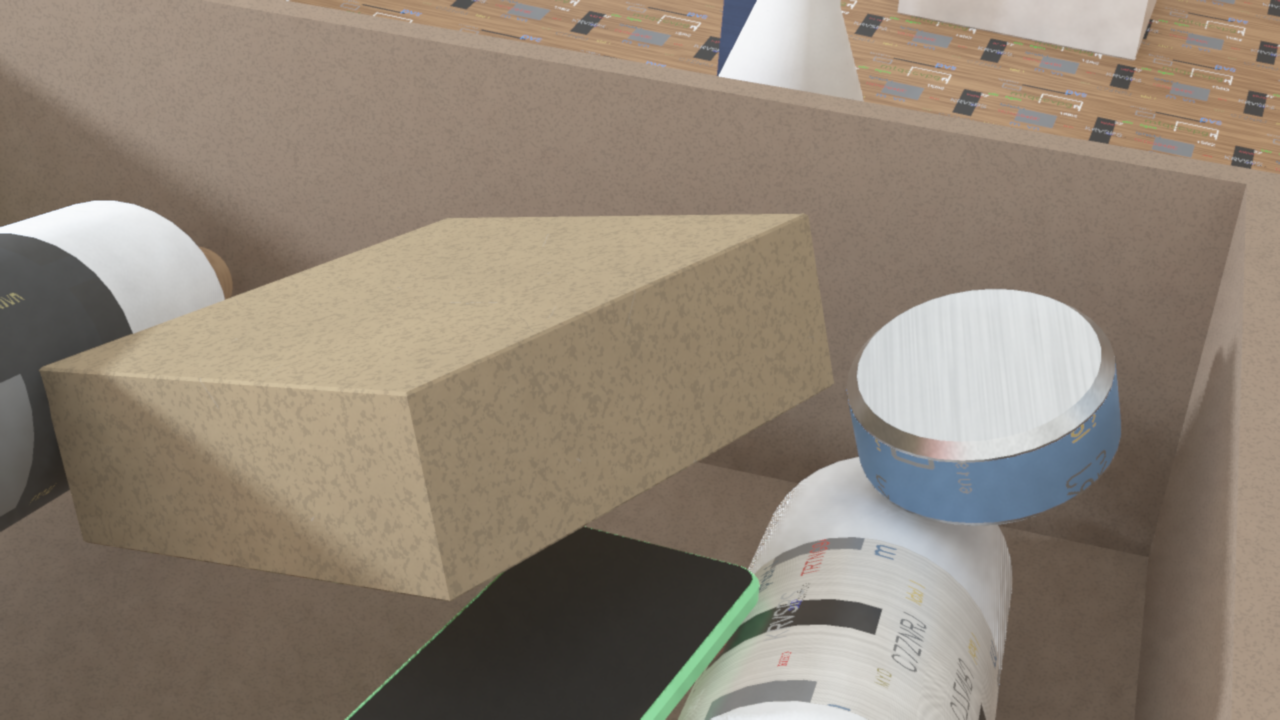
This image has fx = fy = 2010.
distant one of the surface at <43, 229>, the bottle at <864, 614>: surface at <43, 229>
the surface at <370, 460> camera depth (cm): 50
more remote of the can at <985, 407> and the box at <442, 395>: can
the surface at <634, 704> z distance from camera (cm): 53
less depth (the surface at <1215, 154> vs the surface at <1194, 582>): surface at <1194, 582>
